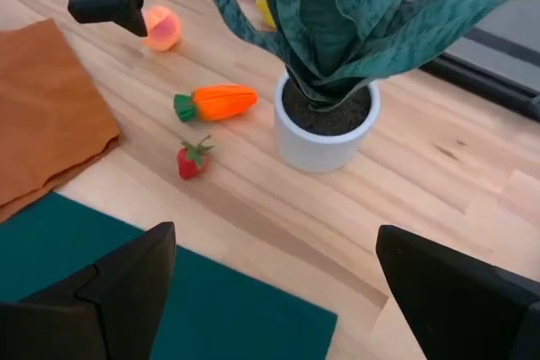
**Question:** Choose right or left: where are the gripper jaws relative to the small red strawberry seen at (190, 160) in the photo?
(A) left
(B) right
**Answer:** (B) right

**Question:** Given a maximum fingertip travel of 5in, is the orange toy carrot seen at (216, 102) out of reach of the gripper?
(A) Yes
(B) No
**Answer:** (A) Yes

